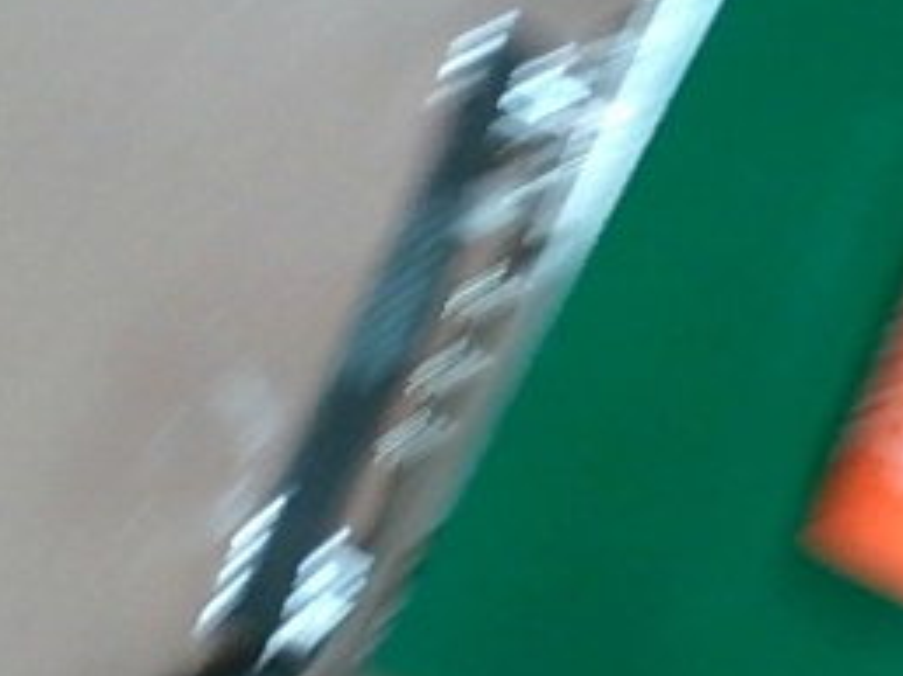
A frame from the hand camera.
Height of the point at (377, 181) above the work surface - 0.000 metres
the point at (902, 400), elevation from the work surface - 0.076 metres
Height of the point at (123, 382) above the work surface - 0.000 metres
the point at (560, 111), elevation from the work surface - 0.037 metres
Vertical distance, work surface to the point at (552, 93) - 0.036 metres
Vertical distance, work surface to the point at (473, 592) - 0.066 metres
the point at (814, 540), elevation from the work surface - 0.067 metres
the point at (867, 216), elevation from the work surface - 0.068 metres
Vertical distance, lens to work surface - 0.298 metres
